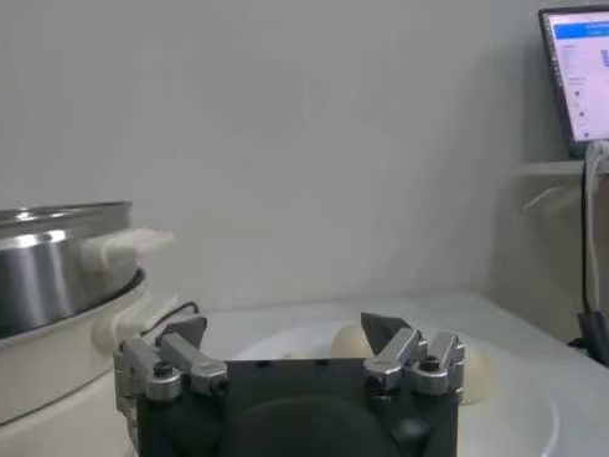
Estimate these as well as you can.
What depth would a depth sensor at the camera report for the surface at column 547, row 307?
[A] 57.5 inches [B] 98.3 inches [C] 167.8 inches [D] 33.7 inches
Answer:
[D] 33.7 inches
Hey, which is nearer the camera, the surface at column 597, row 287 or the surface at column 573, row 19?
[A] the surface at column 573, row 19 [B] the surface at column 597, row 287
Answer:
[B] the surface at column 597, row 287
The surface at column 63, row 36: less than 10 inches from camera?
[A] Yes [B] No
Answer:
[B] No
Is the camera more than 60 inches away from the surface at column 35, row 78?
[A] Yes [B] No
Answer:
[B] No
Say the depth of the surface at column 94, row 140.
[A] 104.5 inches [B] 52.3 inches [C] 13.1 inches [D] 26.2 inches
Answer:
[D] 26.2 inches
